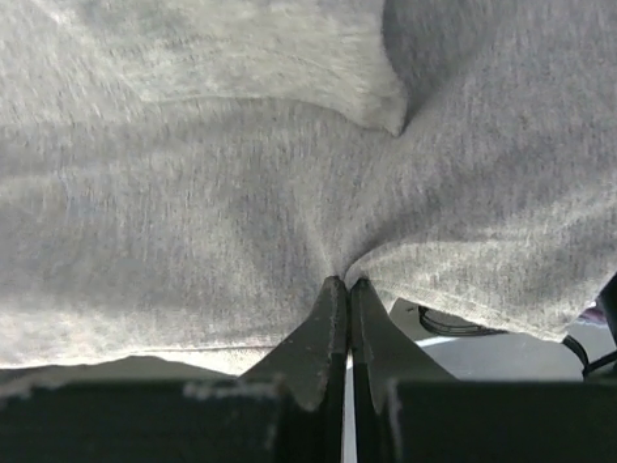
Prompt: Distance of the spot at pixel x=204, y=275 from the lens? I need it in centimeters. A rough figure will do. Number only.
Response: 18

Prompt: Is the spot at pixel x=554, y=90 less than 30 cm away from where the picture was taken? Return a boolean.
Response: True

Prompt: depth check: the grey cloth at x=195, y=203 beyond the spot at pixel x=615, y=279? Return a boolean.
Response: False

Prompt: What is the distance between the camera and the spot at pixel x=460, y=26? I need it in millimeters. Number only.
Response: 150

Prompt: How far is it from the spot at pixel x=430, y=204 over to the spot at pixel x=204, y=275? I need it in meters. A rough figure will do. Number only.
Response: 0.08

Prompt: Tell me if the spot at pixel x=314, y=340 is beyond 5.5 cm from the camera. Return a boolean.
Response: True

